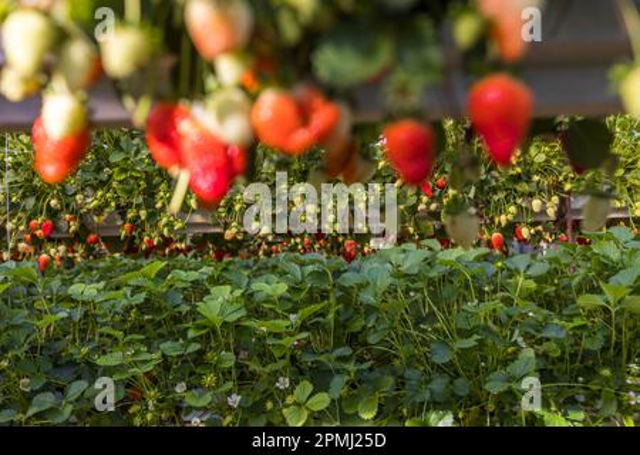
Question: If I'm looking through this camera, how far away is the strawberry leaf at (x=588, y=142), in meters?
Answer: Approximately 0.702 meters.

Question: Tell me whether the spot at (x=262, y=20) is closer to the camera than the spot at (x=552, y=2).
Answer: Yes.

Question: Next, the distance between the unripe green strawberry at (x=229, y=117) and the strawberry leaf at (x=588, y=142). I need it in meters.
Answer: Approximately 0.253 meters.

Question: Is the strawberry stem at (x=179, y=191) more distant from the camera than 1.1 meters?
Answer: No.

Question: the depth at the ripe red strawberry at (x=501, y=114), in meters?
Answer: Approximately 0.537 meters.

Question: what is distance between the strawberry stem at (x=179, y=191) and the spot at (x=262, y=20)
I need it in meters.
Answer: Approximately 0.113 meters.

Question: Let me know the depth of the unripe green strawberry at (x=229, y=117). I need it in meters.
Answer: Approximately 0.550 meters.

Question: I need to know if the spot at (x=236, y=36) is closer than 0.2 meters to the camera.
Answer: No.

